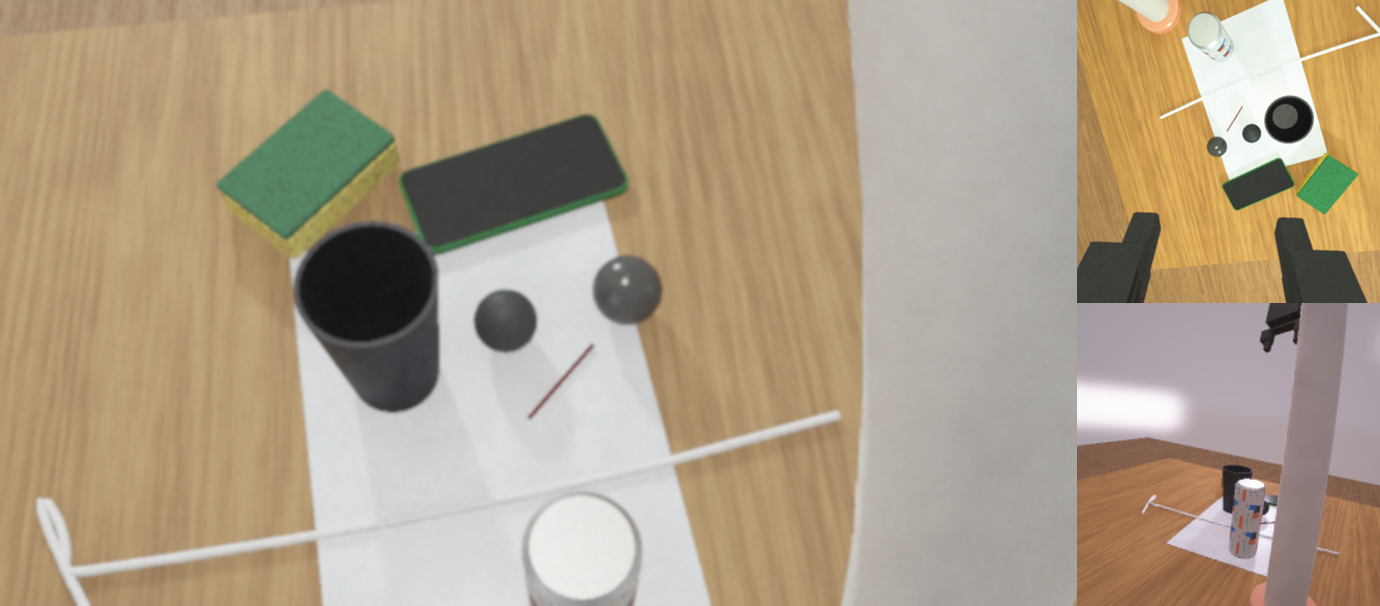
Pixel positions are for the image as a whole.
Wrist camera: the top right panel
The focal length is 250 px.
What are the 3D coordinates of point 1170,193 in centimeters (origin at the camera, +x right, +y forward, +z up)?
(-13.4, 58.1, -9.7)

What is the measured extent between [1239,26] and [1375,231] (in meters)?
0.483

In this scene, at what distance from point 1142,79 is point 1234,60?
20.4 centimetres

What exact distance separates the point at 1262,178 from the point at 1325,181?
12.0cm

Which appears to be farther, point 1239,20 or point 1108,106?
point 1108,106

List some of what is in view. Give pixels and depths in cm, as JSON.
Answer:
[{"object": "can", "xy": [1210, 36], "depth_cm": 37.3}, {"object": "cup", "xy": [1288, 119], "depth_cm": 50.3}, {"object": "ball", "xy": [1251, 133], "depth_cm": 48.5}, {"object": "phone", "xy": [1258, 184], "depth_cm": 53.3}, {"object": "sponge", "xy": [1325, 183], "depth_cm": 48.8}]

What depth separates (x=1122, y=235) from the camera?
5.650 ft

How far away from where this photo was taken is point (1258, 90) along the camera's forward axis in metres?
0.506

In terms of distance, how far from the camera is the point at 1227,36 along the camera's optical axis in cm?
41.7

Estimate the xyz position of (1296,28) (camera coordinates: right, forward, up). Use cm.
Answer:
(12.5, 47.6, 22.8)

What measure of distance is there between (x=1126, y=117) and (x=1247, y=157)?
28.6 centimetres

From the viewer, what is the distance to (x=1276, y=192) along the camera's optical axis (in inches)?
20.86

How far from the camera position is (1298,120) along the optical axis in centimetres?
48.8

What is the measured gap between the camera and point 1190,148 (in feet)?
1.813

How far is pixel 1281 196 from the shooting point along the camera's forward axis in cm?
53.9

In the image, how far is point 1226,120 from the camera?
0.527m
